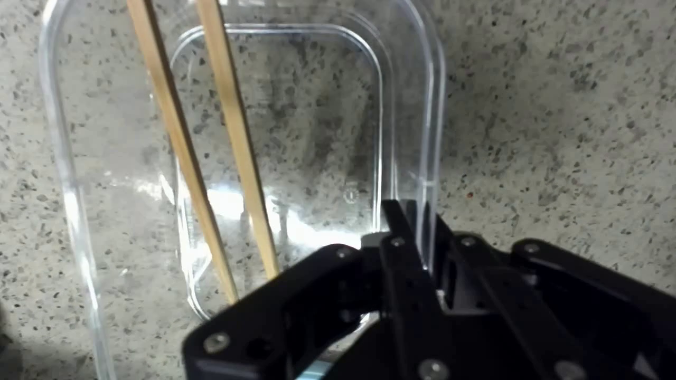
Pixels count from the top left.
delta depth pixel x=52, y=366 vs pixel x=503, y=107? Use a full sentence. The distance from the camera to pixel x=52, y=366 exceeds that to pixel x=503, y=107 by 2.9 centimetres.
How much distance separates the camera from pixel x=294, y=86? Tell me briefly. Pixel x=294, y=86 sits 18.0 centimetres from the camera.
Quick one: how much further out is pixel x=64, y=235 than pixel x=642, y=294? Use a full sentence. The camera's distance to pixel x=64, y=235 is greater than its distance to pixel x=642, y=294 by 9.2 centimetres.
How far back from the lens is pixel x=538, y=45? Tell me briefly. Pixel x=538, y=45 sits 17.8 centimetres from the camera.
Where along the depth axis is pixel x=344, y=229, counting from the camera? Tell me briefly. Judging by eye, pixel x=344, y=229 is 19.9 centimetres from the camera.
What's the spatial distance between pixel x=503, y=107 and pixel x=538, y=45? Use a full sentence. The segment joining pixel x=503, y=107 and pixel x=538, y=45 has a length of 3.1 centimetres.
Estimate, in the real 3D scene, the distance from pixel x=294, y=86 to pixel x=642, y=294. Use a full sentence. In the real scene, pixel x=294, y=86 and pixel x=642, y=294 are separated by 14.9 centimetres, point to point.
